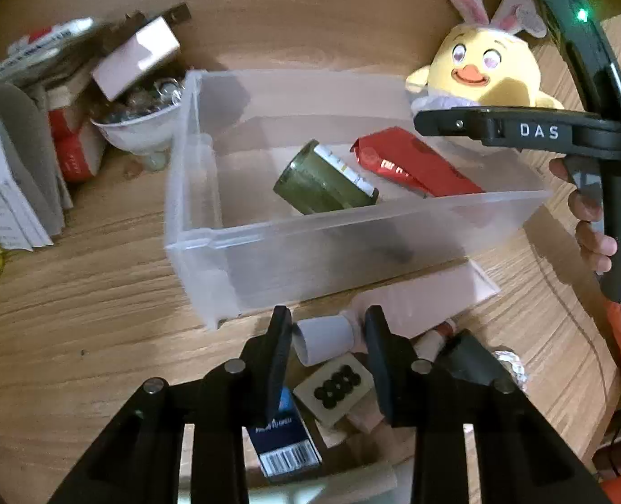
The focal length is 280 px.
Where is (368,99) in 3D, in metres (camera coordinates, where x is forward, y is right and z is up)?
(0.224, 0.052, 0.141)

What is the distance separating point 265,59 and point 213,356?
294mm

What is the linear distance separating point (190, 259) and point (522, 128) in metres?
0.157

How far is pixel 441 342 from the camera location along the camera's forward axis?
5.38 inches

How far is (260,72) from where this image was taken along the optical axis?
176 millimetres

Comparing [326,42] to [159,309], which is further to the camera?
[326,42]

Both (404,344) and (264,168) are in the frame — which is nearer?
(404,344)

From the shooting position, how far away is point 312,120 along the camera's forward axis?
23.0cm

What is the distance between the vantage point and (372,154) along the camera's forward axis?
0.210m

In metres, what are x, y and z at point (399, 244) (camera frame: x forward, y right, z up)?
(0.133, 0.044, 0.004)

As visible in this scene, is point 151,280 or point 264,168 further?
point 264,168

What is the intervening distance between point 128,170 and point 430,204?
238mm

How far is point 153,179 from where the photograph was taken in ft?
0.658

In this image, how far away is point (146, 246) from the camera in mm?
164

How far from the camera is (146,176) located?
202mm

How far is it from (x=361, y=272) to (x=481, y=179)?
0.182 meters

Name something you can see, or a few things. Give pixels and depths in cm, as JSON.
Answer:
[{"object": "white cylindrical cap", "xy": [324, 338], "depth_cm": 11.9}, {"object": "pale tube", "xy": [423, 298], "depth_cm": 16.2}]

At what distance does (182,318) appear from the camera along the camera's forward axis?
14.2cm
